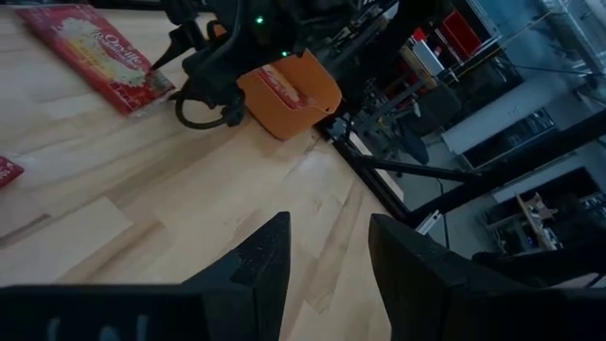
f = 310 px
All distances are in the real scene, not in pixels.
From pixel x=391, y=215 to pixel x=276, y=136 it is 409 millimetres.
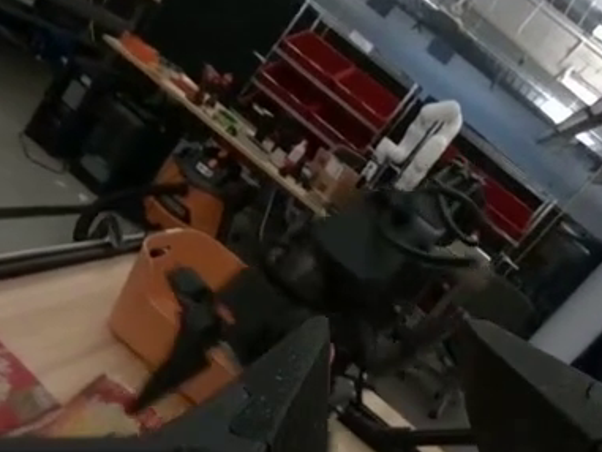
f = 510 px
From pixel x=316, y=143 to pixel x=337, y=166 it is 670 millimetres.
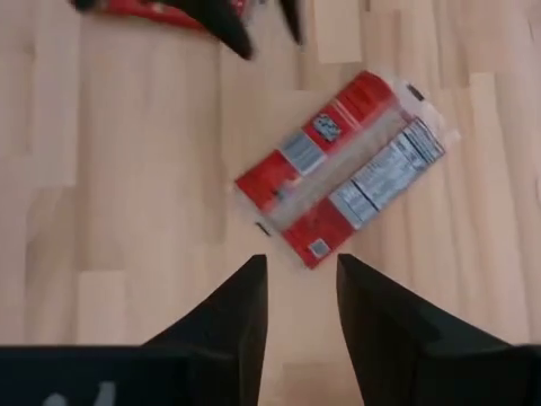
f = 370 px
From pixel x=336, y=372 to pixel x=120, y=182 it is 258 millimetres.
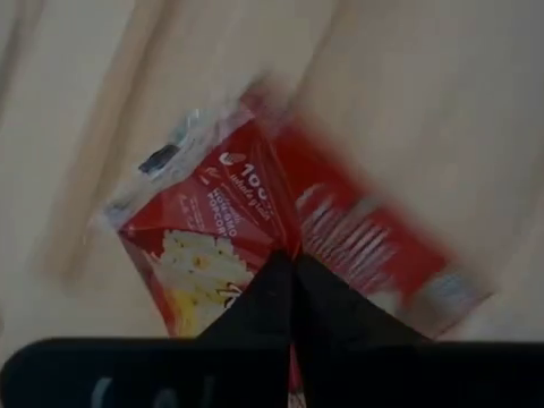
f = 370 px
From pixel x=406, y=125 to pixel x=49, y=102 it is 183 millimetres.
